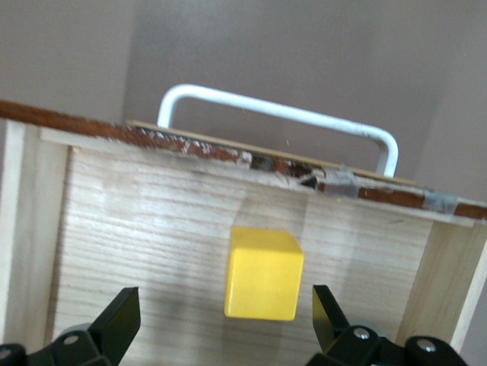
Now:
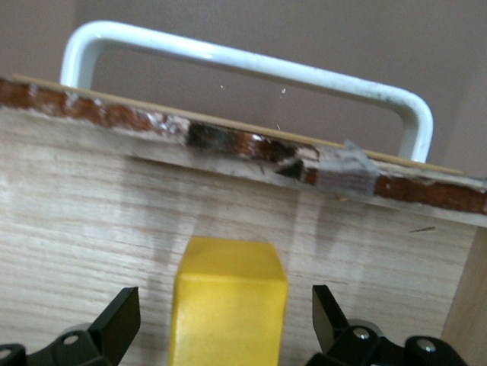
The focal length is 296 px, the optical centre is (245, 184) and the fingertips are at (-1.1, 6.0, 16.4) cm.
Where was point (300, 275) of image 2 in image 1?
[308, 254]
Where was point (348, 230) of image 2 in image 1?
[342, 222]
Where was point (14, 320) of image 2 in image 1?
[103, 286]
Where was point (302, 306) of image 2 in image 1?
[308, 277]
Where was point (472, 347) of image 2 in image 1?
[428, 302]
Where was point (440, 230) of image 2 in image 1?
[407, 222]
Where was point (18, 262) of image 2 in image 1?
[107, 244]
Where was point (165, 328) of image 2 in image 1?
[210, 292]
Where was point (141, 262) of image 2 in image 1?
[194, 245]
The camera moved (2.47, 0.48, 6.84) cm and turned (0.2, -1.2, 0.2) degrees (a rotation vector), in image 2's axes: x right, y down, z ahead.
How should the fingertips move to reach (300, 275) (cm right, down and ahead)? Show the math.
Match in image 1: (308, 254)
Lens distortion: small
With the camera's turn undone = (308, 254) rotated by (-0.2, 1.2, -0.2) degrees = (315, 255)
Disparity in y = 255 − 275 = -20 px
Pixels from centre = 255 − 184 = 71 px
Depth = (focal length × move down − pixels from centre × move ahead) ÷ disparity = (296 × 0.48 − 71 × 6.84) ÷ (-20) = (142.08 − 485.64) ÷ (-20) = -343.56 ÷ (-20) = 17.2 cm
Right of the camera = (x − centre x) × depth ÷ focal length = (300 − 245) × 17.2 ÷ 296 = 3.2 cm
Down from the camera = (y − centre y) × depth ÷ focal length = (275 − 184) × 17.2 ÷ 296 = 5.3 cm
From the fingertips = (right, down, depth) − fingertips = (3.2, 5.3, 17.2) − (-1.1, 6.0, 16.4) = (4.3, -0.7, 0.8) cm
Is that point where the fingertips would close? maybe
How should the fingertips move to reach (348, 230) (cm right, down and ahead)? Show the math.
Match in image 1: (342, 222)
Lens distortion: small
With the camera's turn undone = (342, 222) rotated by (-0.2, 1.2, -0.2) degrees = (349, 223)
Disparity in y = 223 − 230 = -7 px, too small to triangulate
Depth by eye ≈ 17.2 cm
Right of the camera = (x − centre x) × depth ÷ focal length = (348 − 245) × 17.2 ÷ 296 = 6.0 cm
Down from the camera = (y − centre y) × depth ÷ focal length = (230 − 184) × 17.2 ÷ 296 = 2.7 cm
From the fingertips = (right, down, depth) − fingertips = (6.0, 2.7, 17.2) − (-1.1, 6.0, 16.4) = (7.1, -3.3, 0.8) cm
Is that point where the fingertips would close? no
